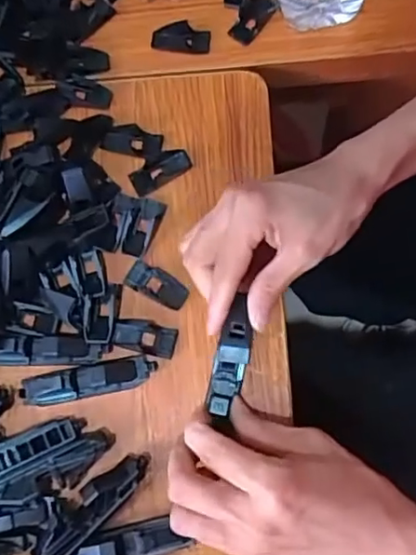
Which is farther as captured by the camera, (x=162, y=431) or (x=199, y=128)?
(x=199, y=128)

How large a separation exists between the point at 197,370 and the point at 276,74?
0.731ft

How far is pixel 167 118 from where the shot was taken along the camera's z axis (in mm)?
406

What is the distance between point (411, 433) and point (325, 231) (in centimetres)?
23.9

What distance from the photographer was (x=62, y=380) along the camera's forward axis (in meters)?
0.34

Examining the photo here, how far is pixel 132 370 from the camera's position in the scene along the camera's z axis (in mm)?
351

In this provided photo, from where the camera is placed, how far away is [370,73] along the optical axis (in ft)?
1.38

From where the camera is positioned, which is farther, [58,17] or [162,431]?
[58,17]

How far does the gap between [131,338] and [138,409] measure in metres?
0.04

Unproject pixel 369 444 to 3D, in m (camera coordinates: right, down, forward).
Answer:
(0.134, 0.139, 0.469)

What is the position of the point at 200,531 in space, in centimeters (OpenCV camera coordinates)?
(-0.3, 12.9, 29.0)

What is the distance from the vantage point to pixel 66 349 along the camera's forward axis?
358 millimetres

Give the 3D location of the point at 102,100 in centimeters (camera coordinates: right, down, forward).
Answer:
(-7.3, -12.5, 40.6)

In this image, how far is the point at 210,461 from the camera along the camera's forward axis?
0.959ft

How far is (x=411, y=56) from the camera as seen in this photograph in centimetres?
40.5

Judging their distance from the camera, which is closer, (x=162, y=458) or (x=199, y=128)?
(x=162, y=458)

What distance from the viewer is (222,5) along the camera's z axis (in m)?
0.42

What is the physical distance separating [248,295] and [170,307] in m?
0.06

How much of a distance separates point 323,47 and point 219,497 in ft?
1.02

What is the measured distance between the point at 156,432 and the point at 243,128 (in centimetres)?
20.9

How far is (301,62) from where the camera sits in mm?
410
